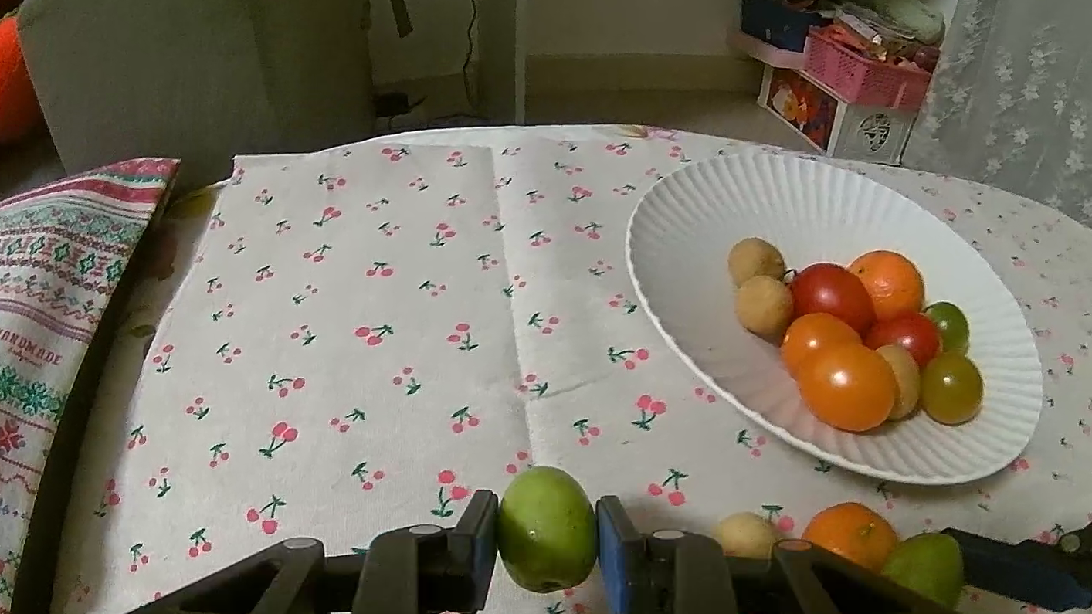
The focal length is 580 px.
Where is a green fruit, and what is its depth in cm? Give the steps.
Position in the image: (547, 524)
Edges: (547, 466), (547, 592)
Apparent size = 592 - 466 = 126 px
Actual size: about 3.2 cm
Distance from the camera = focal length * actual size / apparent size = 580 * 3.2 / 126 = 14.7 cm
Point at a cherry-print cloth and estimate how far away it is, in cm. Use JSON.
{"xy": [389, 325], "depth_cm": 25.8}
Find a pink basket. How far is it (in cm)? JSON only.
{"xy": [861, 81], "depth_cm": 91.9}
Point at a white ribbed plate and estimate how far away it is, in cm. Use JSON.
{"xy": [818, 210], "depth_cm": 28.4}
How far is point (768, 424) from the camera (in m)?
0.17
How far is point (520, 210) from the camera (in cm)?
31.1
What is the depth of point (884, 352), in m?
0.19
